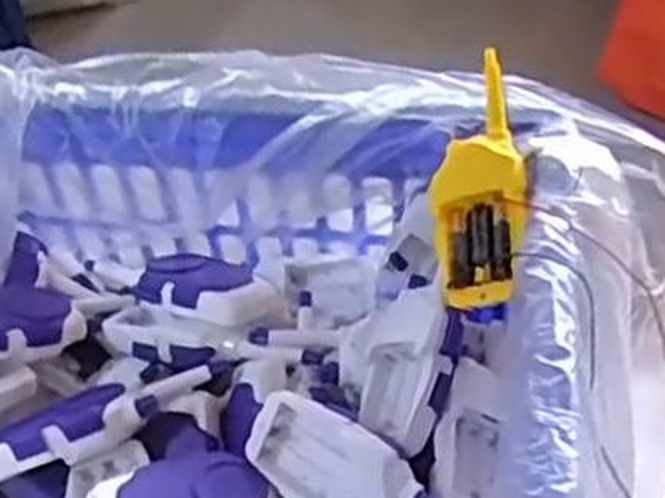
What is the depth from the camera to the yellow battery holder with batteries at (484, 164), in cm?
62.3
